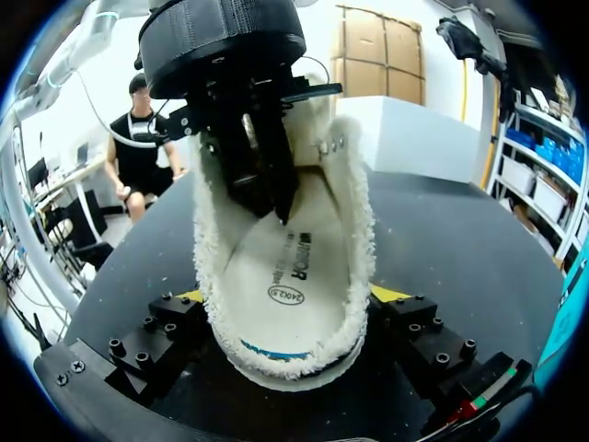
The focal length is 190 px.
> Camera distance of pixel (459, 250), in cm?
The distance between the lens and pixel (459, 250) is 14.7 cm.
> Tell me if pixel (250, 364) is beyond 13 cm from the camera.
No
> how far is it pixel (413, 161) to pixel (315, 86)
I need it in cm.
Pixel (315, 86) lies at a distance from pixel (413, 161) of about 30.4 cm.
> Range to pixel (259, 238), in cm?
In camera coordinates, pixel (259, 238) has a depth of 12.6 cm.
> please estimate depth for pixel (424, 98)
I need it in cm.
From the viewpoint of this photo, pixel (424, 98) is 112.1 cm away.
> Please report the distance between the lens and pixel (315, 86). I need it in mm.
Pixel (315, 86) sits 111 mm from the camera.
